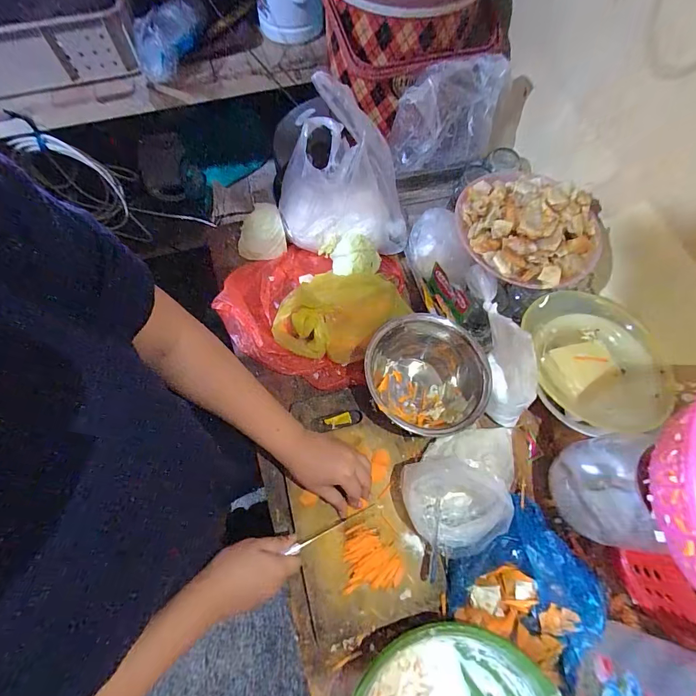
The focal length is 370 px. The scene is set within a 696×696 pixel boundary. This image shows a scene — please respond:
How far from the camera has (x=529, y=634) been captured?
0.467m

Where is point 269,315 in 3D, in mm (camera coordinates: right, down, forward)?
(-135, -57, 627)

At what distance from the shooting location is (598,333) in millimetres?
603

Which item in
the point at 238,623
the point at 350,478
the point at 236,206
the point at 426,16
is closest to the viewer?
the point at 350,478

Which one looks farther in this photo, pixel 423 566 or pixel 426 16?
pixel 426 16

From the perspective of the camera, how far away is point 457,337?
54.8 centimetres

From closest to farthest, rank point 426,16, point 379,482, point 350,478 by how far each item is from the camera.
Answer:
point 350,478 < point 379,482 < point 426,16

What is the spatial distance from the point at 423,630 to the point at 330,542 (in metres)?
0.144

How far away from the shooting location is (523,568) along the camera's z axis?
18.81 inches

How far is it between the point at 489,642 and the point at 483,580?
0.075m

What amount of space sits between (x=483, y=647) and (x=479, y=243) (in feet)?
1.683

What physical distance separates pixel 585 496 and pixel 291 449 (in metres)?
0.415

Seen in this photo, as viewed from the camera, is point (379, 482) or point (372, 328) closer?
point (379, 482)

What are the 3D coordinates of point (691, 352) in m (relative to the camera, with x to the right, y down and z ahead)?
(0.486, 0.005, 0.541)

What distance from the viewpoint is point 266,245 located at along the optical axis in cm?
66.5

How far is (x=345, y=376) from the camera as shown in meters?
0.591

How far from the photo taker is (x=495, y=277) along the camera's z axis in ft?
1.771

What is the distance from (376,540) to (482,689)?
0.202m

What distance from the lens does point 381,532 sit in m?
0.514

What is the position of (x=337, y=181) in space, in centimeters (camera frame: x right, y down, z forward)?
(-1.7, -24.3, 53.1)

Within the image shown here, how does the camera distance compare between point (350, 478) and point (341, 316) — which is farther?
point (341, 316)

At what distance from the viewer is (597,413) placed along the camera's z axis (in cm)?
53.4

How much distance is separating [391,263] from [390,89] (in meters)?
0.329
